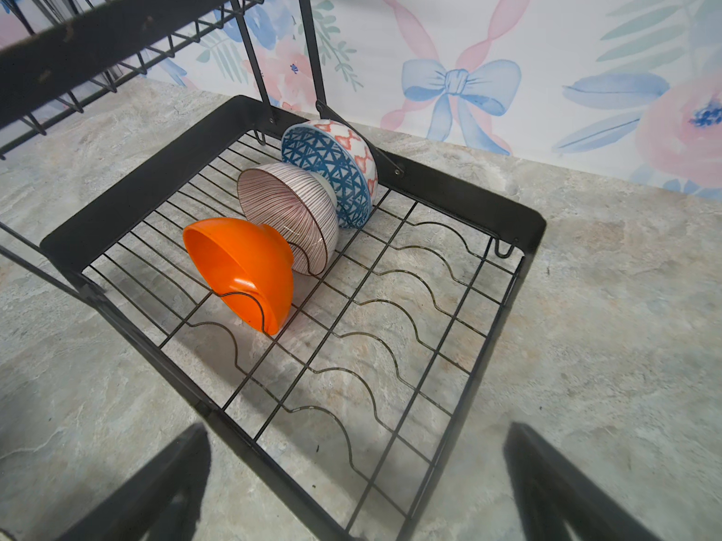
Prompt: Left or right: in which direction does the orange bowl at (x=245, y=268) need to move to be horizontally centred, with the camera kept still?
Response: Right

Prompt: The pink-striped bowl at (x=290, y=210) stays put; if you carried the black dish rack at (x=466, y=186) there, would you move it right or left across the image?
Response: Left

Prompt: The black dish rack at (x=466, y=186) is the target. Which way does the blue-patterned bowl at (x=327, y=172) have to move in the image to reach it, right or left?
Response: Right

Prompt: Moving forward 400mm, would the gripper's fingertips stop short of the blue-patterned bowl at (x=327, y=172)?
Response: No

